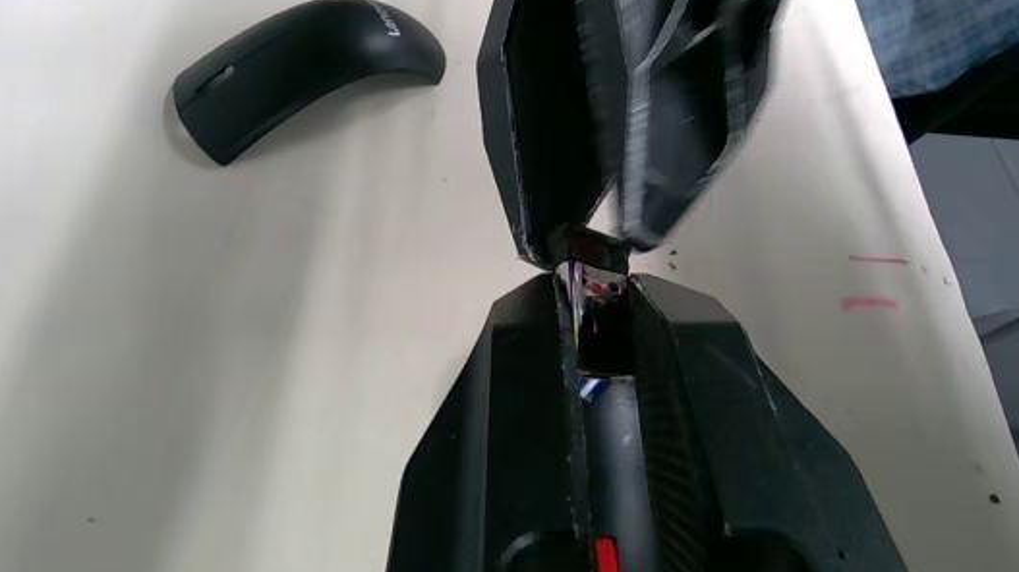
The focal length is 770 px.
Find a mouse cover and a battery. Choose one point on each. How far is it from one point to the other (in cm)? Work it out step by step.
Mouse cover: at (302, 70), depth ~ 29.9 cm
Battery: at (586, 319), depth ~ 9.1 cm
Offset in the image plane ~ 11.8 cm
Depth offset = 29.9 - 9.1 = 20.8 cm
Total distance = sqrt(offset in the image plane**2 + depth offset**2) = sqrt(11.8**2 + 20.8**2) = 23.9 cm
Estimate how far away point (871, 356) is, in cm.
25.4
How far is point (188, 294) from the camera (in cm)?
25.8
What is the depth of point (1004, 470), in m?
0.232
